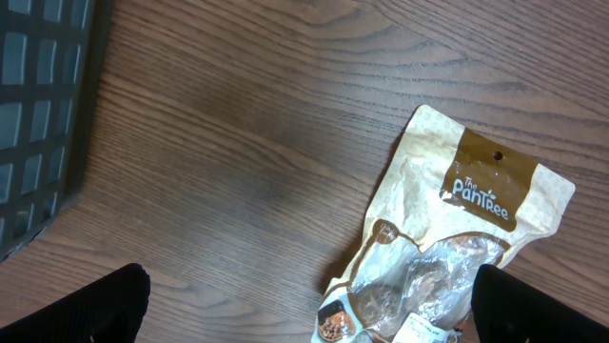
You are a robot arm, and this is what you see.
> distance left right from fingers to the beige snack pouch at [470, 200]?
0.130 meters right
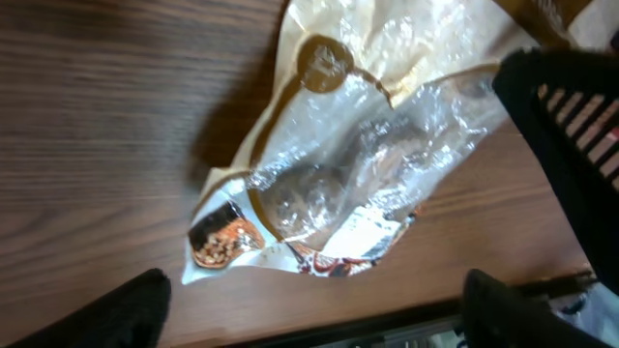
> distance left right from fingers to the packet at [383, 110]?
0.032 meters right
